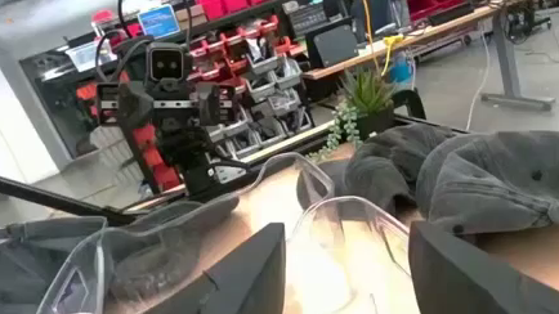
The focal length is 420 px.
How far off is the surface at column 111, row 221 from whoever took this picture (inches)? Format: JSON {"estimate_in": 28.9}
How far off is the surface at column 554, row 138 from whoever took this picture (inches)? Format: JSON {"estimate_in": 13.8}
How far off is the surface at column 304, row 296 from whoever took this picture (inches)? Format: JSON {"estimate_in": 15.5}
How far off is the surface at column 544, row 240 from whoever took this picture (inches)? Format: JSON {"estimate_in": 13.2}
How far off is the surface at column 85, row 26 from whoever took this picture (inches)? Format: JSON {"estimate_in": 210.4}
